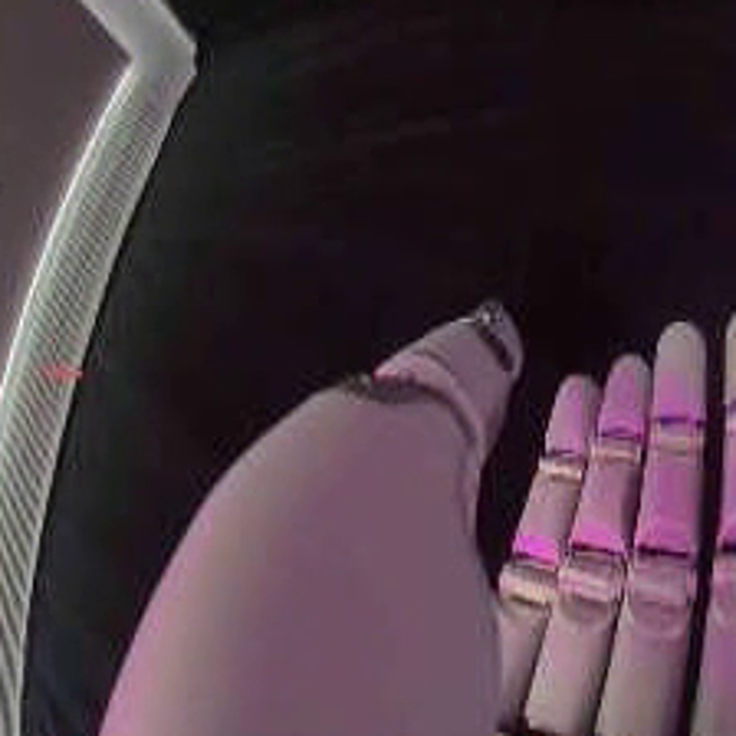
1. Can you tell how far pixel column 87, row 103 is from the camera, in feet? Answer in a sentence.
It's about 4.2 feet away.
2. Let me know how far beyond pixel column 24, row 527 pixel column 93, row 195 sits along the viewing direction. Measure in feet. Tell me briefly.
Something like 0.9 feet.
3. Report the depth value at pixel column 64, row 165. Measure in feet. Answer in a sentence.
I'd say 3.9 feet.
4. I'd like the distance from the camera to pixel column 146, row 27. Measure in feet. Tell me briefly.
Roughly 4.6 feet from the viewpoint.
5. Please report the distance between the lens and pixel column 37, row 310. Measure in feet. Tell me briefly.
About 3.6 feet.
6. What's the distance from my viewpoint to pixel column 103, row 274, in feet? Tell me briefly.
Roughly 4.0 feet.
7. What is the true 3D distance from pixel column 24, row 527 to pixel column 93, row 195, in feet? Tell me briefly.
Close to 2.6 feet.
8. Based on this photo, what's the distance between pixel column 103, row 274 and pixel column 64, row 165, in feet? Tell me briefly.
Looks like 1.1 feet.
